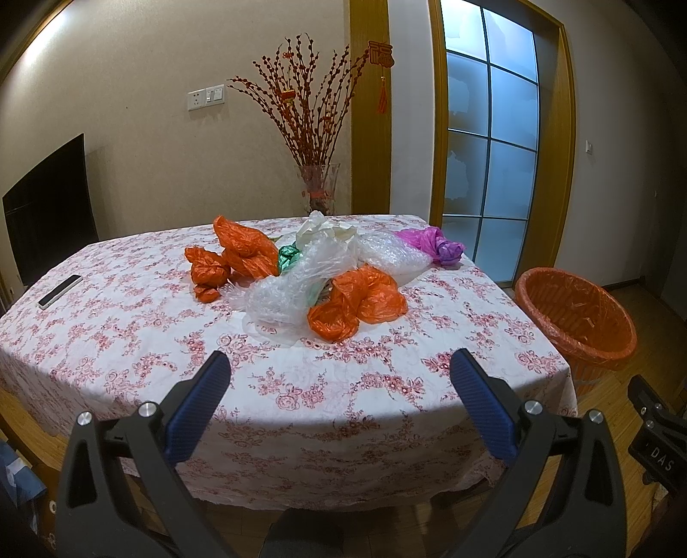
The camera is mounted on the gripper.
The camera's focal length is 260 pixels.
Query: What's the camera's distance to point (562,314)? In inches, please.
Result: Approx. 17.7 inches
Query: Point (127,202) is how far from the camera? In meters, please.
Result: Approx. 0.931 meters
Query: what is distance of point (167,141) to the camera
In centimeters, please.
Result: Approx. 84.5 centimeters
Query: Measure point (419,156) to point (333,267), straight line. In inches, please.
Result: Approx. 37.5 inches
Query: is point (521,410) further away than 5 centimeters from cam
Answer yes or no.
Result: Yes
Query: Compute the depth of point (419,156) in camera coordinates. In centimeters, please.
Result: Approx. 100.7 centimeters
